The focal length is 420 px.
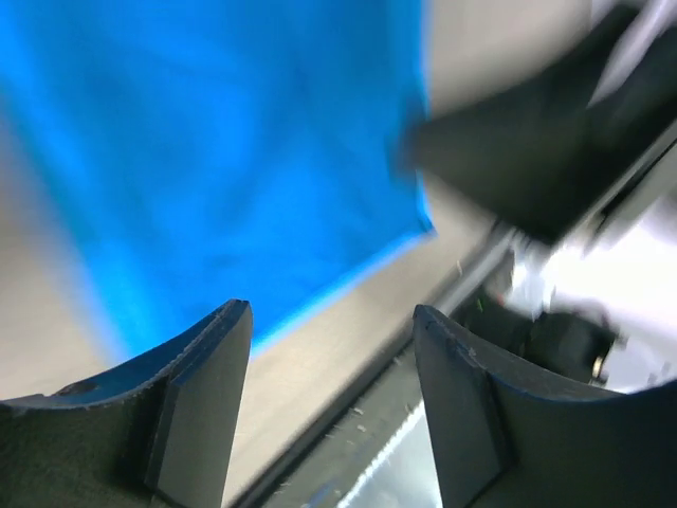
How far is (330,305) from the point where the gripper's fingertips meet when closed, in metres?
0.158

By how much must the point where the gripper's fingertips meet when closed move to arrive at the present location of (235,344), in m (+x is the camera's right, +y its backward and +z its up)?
(-0.029, 0.022, -0.009)

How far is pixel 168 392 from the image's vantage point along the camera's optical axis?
3.06 inches

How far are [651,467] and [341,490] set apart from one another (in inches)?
17.45

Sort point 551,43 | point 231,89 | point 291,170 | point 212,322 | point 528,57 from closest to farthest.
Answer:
point 212,322, point 231,89, point 291,170, point 528,57, point 551,43

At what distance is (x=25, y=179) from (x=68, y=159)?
0.051ft

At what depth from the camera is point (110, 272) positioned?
17.9cm

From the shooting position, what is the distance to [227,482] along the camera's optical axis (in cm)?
29.3

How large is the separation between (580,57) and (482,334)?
0.323 m

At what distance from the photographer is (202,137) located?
0.618 feet

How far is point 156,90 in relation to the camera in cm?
16.7

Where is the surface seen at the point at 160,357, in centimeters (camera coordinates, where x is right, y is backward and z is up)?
(-4.0, -9.2, -2.3)

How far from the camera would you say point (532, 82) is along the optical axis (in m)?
0.192

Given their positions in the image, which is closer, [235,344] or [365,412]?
[235,344]

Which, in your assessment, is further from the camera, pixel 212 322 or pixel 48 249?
pixel 48 249

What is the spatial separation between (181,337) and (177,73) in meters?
0.119

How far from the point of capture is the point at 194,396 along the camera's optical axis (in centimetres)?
9.1

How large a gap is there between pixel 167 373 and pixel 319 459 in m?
0.332

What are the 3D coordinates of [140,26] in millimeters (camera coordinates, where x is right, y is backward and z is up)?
(-76, -156, 87)

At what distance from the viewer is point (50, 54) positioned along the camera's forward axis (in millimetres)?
140

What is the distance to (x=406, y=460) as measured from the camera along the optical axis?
0.534 m

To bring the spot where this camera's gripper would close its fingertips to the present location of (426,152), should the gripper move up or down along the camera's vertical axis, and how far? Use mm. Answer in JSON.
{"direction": "up", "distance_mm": 61}

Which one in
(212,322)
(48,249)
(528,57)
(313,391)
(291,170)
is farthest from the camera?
(528,57)

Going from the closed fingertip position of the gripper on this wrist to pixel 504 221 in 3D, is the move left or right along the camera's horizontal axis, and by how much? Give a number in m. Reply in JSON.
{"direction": "right", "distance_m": 0.075}

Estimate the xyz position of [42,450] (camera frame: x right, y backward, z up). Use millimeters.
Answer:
(-35, -49, -23)

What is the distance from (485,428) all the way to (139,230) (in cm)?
16.1

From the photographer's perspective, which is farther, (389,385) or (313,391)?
(389,385)
